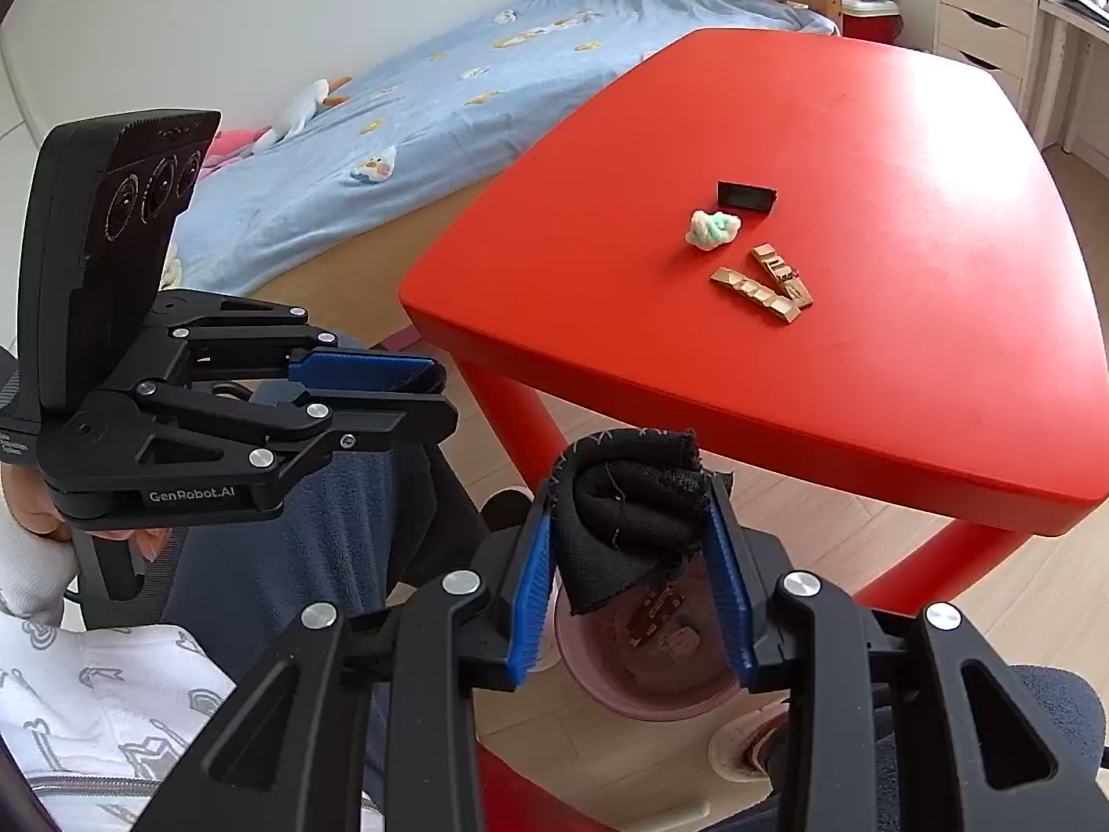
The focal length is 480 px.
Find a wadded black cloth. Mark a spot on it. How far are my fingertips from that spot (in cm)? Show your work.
Where the fingertips would meet: pixel (630, 507), depth ≈ 12.9 cm
Wadded black cloth: pixel (625, 490), depth ≈ 10.8 cm
Ahead = object depth - fingertip depth = 10.8 - 12.9 = -2.1 cm
Right of the fingertips ≈ -0.1 cm
Down from the fingertips ≈ -1.0 cm
Distance = √(ahead² + right² + down²) = √((-2.1)² + (-0.1)² + (-1.0)²) = 2.3 cm
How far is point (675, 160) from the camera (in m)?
0.39
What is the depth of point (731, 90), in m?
0.48
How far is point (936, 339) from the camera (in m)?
0.24
